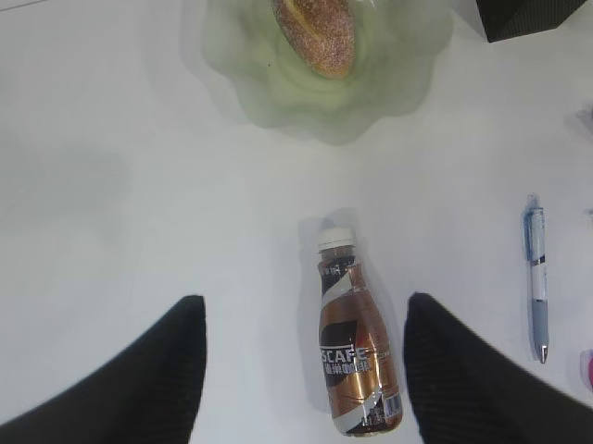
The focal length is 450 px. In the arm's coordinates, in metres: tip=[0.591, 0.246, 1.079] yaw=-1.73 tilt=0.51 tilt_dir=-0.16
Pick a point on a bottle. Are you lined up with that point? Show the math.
Bottle: at (357, 360)
Spot straight below the gripper: (298, 288)
Offset right in the image ≈ 0.046 m
Offset up in the image ≈ -0.052 m
Image right, in the arm's axes = (cos(yaw), sin(yaw)) = (cos(-1.73), sin(-1.73)) = (-0.159, -0.987)
Image up, in the arm's axes = (-sin(yaw), cos(yaw)) = (0.987, -0.159)
Move = offset right · image right + offset up · image up = 0.046 · (-0.159, -0.987) + (-0.052) · (0.987, -0.159) = (-0.059, -0.037) m
Goal = tip + move = (0.591, 0.246) + (-0.059, -0.037) = (0.532, 0.209) m
Length of the move = √((-0.059)² + (-0.037)²) = 0.070 m
Lined up (within 0.02 m)? 0.070 ≥ 0.02, so no
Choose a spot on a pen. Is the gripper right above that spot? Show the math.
Pen: at (536, 226)
Spot straight below the gripper: (298, 288)
Offset right in the image ≈ 0.215 m
Offset up in the image ≈ 0.060 m
Image right, in the arm's axes = (cos(yaw), sin(yaw)) = (cos(-1.73), sin(-1.73)) = (-0.159, -0.987)
Image up, in the arm's axes = (-sin(yaw), cos(yaw)) = (0.987, -0.159)
Move = offset right · image right + offset up · image up = 0.215 · (-0.159, -0.987) + 0.060 · (0.987, -0.159) = (0.025, -0.222) m
Goal = tip + move = (0.591, 0.246) + (0.025, -0.222) = (0.616, 0.024) m
Length of the move = √(0.025² + (-0.222)²) = 0.223 m
Lined up (within 0.02 m)? 0.223 ≥ 0.02, so no
